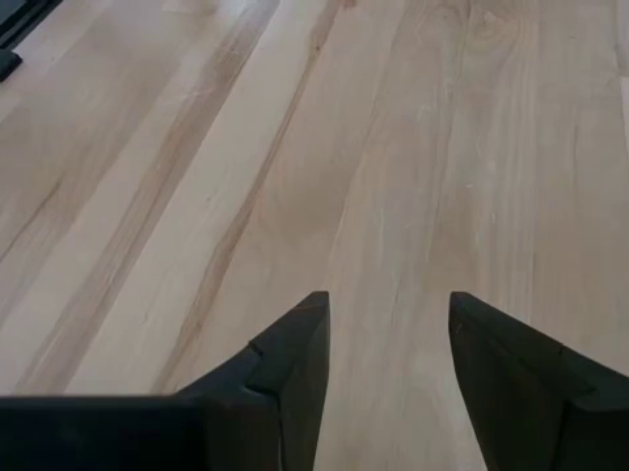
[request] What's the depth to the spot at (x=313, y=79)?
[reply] From the viewpoint of this photo, the spot at (x=313, y=79) is 273 millimeters away.
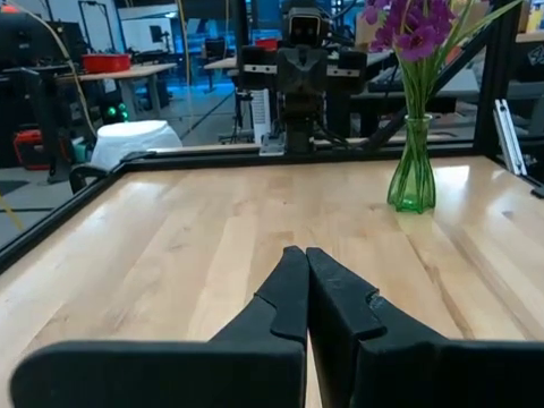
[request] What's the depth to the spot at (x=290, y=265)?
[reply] From the viewpoint of this photo, the spot at (x=290, y=265) is 92 millimeters away.
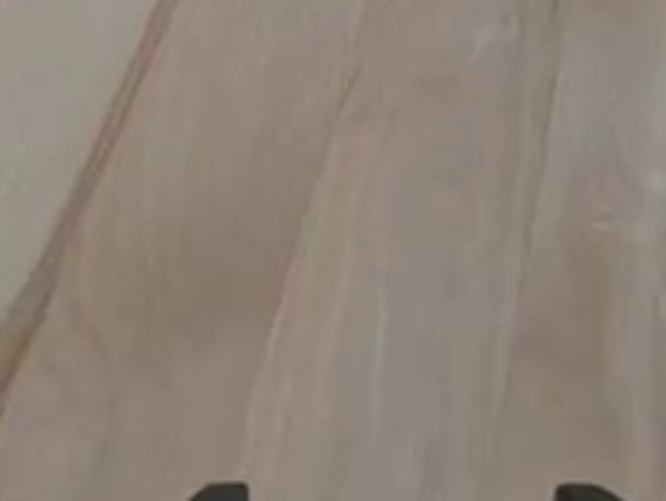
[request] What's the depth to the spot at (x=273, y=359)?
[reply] From the viewpoint of this photo, the spot at (x=273, y=359) is 206 millimeters away.
